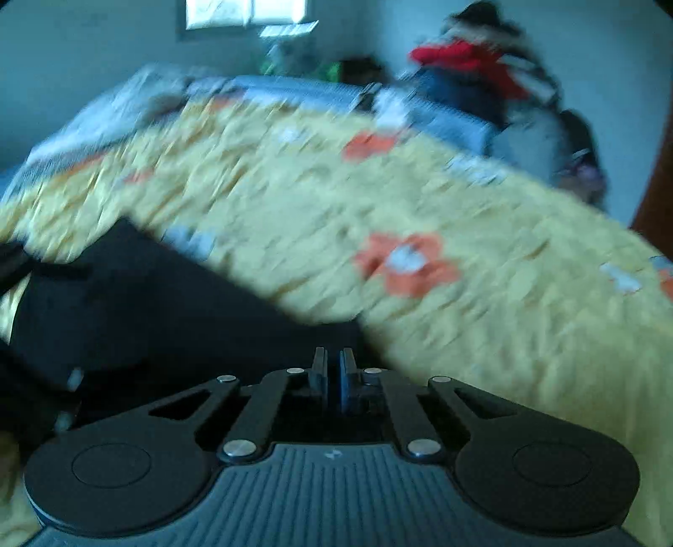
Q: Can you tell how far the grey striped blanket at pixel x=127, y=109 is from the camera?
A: 0.757 m
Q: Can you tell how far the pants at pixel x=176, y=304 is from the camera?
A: 0.202 m
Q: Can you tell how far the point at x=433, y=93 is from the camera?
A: 1.354 m
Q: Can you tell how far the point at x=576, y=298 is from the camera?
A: 0.228 m
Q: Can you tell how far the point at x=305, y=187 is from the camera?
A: 0.366 m
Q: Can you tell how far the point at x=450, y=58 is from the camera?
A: 1.255 m
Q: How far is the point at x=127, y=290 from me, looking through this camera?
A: 0.210 m
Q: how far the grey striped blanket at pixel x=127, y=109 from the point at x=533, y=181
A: 1.150 m
